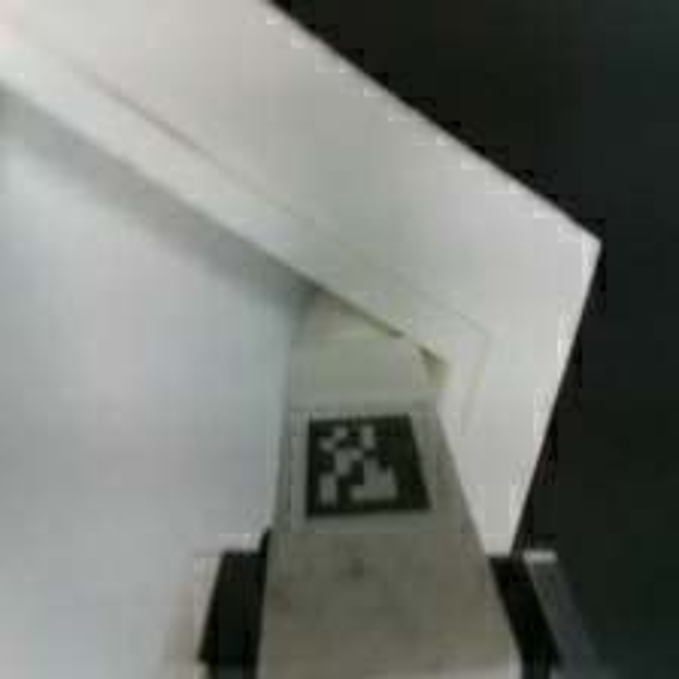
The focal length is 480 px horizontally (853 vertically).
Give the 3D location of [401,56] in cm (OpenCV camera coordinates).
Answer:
(1.6, -4.3, 13.1)

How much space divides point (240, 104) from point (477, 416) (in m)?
0.073

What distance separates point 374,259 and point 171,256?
0.203 ft

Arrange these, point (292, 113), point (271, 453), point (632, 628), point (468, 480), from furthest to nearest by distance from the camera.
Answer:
point (632, 628) → point (271, 453) → point (468, 480) → point (292, 113)

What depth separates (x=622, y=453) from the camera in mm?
159

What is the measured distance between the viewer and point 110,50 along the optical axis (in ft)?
0.342

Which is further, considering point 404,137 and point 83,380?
point 83,380

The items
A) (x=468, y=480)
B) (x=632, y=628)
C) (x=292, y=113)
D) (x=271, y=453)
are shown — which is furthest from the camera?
(x=632, y=628)

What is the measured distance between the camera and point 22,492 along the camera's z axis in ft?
0.497

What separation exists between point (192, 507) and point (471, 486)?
8.8cm

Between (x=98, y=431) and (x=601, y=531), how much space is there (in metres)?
0.166

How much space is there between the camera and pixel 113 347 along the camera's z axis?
0.471 feet

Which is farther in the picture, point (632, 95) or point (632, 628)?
point (632, 628)

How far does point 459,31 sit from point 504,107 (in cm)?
1.8

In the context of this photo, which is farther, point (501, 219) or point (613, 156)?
point (613, 156)

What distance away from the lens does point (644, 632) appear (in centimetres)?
17.3

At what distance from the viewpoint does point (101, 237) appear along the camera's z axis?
13.7 cm

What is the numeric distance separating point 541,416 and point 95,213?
0.412ft

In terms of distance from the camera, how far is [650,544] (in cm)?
16.6

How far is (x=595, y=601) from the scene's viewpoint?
0.556 ft

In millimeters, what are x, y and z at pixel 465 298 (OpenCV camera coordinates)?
(30, -5, 118)

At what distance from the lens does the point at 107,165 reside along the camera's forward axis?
0.435 ft

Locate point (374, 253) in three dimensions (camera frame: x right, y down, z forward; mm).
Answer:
(7, -11, 115)
